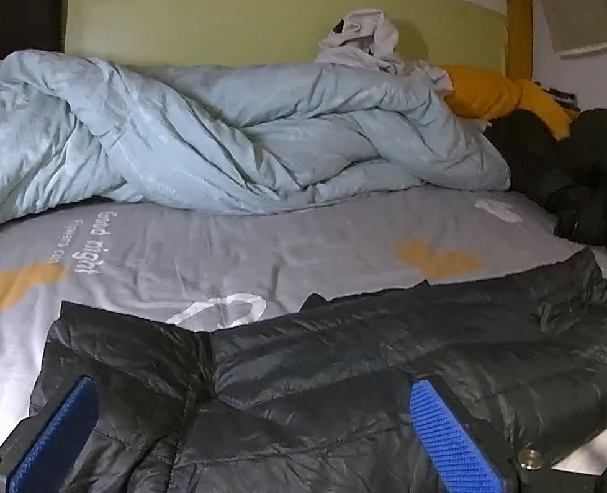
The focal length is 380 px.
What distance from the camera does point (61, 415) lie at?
75 millimetres

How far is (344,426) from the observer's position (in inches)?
7.70

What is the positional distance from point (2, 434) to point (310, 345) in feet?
0.835

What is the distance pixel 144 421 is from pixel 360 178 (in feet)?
2.128

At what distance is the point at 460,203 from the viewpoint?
0.765 metres

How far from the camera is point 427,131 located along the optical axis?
30.00 inches

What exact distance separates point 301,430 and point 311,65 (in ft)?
2.317

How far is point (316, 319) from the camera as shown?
0.266 meters

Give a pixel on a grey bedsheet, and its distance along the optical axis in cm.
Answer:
(190, 250), 54.0 cm

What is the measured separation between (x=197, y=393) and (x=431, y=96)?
0.751 meters

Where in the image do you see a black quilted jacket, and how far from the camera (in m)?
(315, 400), 0.214 m

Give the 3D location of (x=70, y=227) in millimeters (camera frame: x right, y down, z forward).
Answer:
(-397, -37, 571)

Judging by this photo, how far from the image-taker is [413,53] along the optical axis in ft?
3.528

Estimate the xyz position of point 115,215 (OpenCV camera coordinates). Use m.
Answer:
(-0.334, -0.059, 0.626)

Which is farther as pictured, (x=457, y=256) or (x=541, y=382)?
(x=457, y=256)

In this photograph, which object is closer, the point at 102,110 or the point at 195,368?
the point at 195,368

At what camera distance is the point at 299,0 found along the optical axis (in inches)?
36.17

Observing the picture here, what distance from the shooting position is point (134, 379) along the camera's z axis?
0.204m

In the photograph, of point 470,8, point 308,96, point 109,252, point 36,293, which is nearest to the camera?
point 36,293
